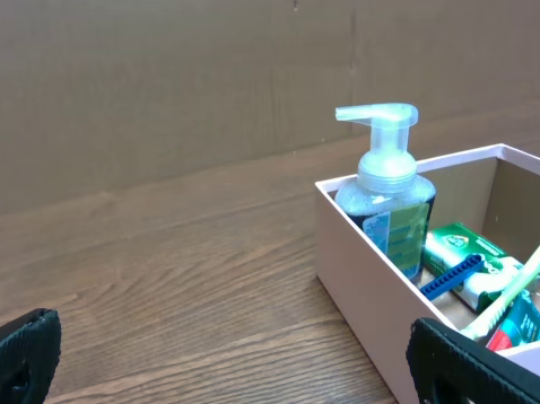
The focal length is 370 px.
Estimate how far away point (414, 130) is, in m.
0.662
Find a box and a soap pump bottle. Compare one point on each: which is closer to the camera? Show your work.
Box: pixel (519, 199), depth ≈ 33.0 cm
Soap pump bottle: pixel (385, 200), depth ≈ 27.8 cm
Compare the depths: 27.8 < 33.0
Answer: soap pump bottle
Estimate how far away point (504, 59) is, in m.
0.685
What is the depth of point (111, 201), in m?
0.575
